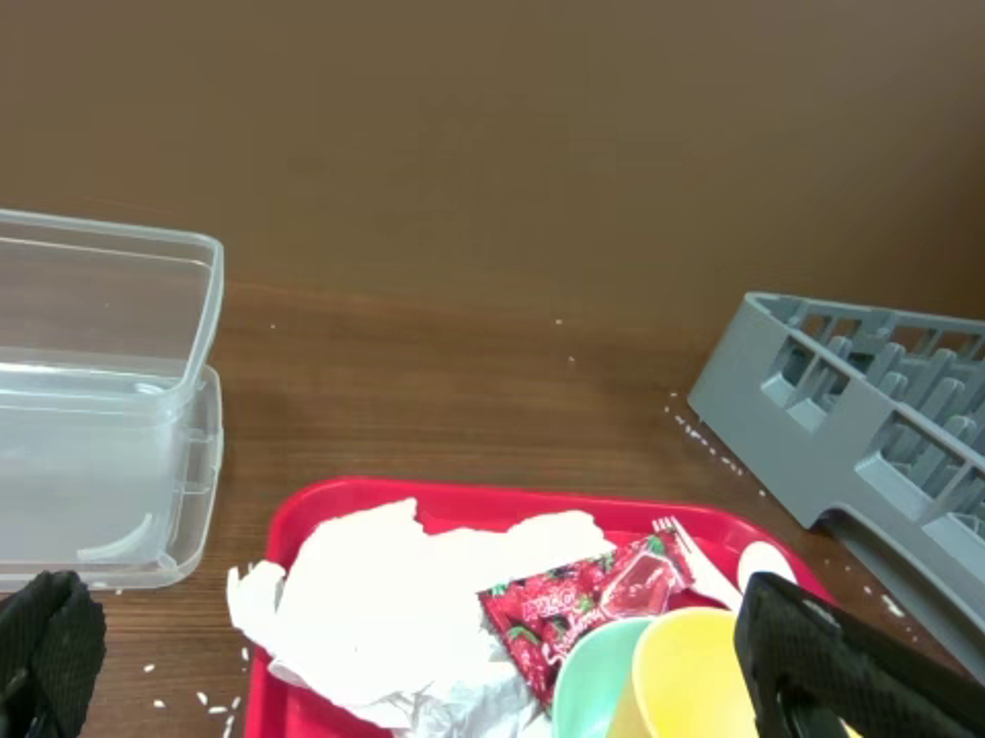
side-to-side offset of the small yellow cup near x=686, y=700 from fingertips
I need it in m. 0.085 metres right, roughly.
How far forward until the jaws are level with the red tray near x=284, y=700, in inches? Around 4.2 inches forward.
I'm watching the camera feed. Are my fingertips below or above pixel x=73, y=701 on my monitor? In the photo, the fingertips are above pixel x=73, y=701.
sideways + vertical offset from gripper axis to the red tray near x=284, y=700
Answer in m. It's 0.052 metres left and 0.160 metres down in the gripper's frame.
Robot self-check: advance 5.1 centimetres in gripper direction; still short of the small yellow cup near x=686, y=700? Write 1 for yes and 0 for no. 1
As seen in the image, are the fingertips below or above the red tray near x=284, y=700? In the image, the fingertips are above the red tray near x=284, y=700.
